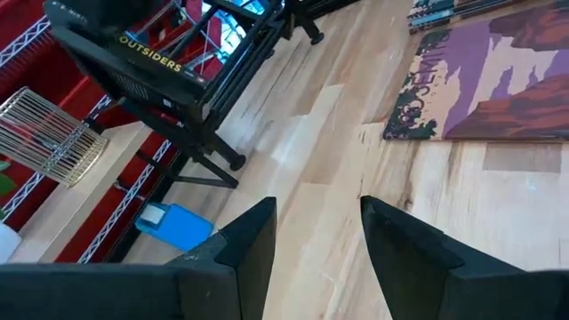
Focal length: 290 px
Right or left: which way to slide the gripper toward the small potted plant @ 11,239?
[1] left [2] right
1
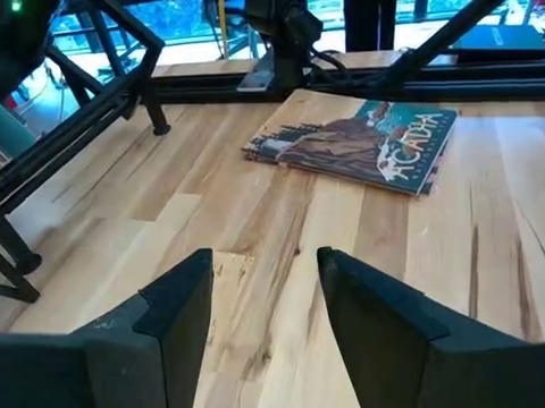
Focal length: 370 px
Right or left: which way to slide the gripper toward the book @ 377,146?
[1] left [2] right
2
